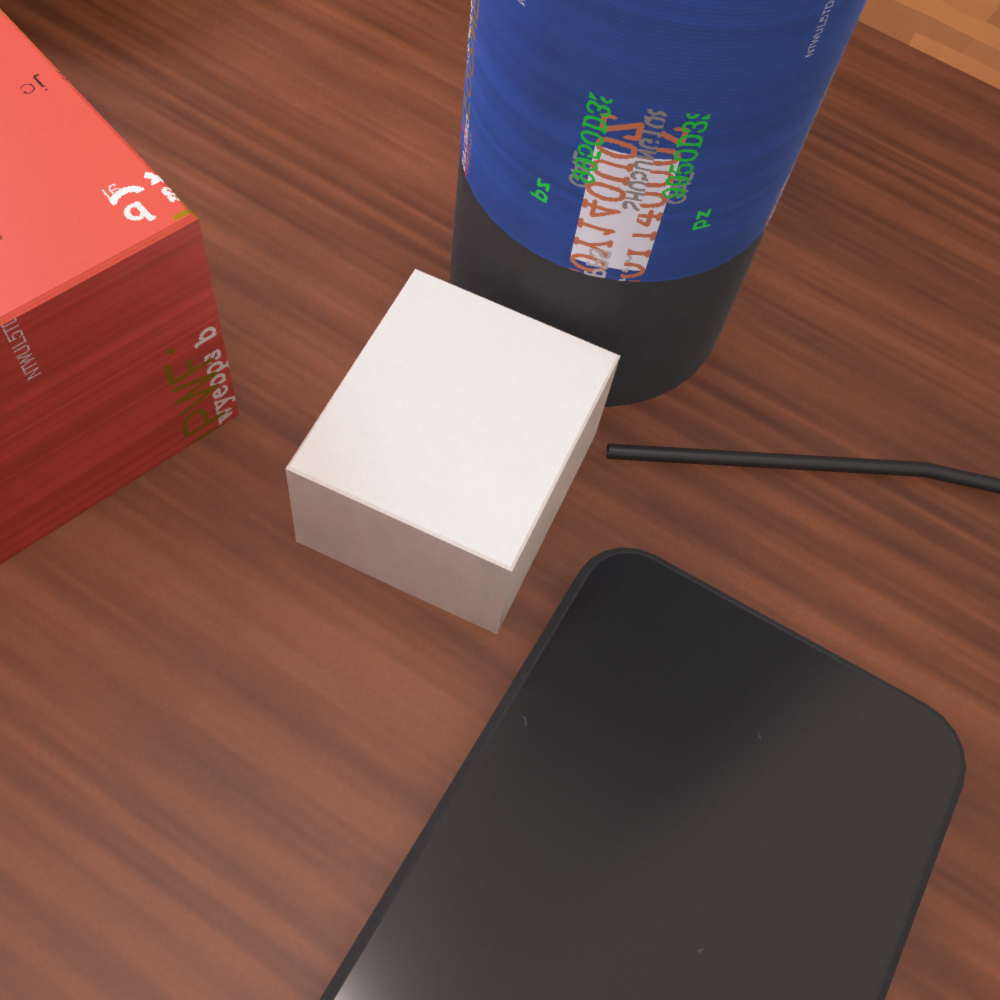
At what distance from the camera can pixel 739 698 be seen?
19.6cm

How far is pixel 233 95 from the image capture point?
0.263 metres

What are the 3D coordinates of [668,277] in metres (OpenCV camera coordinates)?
(0.029, -0.039, 0.197)

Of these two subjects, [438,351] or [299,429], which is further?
[299,429]

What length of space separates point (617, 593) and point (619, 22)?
0.096 metres

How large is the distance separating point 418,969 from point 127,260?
0.115m

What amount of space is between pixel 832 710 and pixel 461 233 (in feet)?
0.364

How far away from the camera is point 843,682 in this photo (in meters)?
0.199

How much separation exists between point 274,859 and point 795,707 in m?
0.091

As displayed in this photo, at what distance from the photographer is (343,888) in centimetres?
18.3

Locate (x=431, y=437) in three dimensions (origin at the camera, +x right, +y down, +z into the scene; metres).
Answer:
(-0.012, -0.011, 0.191)

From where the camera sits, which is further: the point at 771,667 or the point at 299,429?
the point at 299,429

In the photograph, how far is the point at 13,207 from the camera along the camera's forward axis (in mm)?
170

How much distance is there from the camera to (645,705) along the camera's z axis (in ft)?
0.635

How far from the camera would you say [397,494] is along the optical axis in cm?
18.6

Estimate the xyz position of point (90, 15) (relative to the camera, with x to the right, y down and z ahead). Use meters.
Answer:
(-0.098, -0.116, 0.272)

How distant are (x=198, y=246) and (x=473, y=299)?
0.051 metres

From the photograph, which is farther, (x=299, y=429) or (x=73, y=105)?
(x=299, y=429)

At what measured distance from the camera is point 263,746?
0.192 m

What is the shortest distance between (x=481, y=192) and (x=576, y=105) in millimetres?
36

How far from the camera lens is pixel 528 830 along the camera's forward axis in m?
0.182
